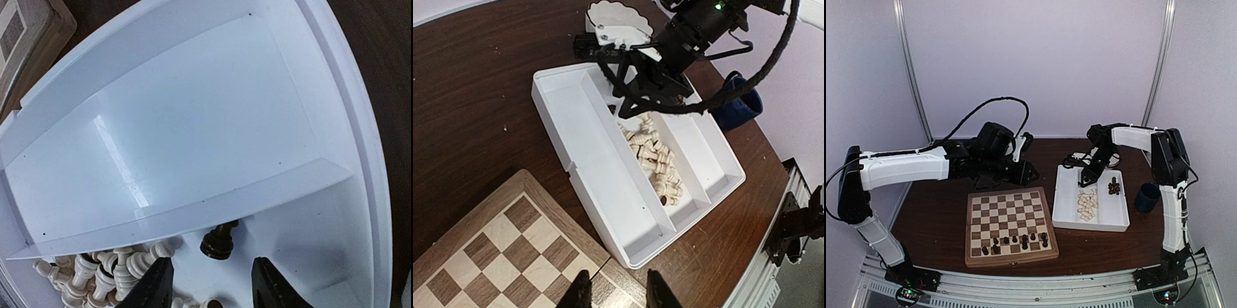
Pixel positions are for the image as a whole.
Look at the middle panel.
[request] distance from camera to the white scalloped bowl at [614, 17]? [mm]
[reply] 452 millimetres
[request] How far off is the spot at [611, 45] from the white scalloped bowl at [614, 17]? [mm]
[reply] 288 millimetres
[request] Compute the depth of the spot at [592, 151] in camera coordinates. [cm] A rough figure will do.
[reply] 32 centimetres
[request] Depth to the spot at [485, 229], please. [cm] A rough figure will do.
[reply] 21 centimetres
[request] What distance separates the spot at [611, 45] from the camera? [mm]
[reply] 228 millimetres
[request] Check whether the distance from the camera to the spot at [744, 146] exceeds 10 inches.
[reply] yes
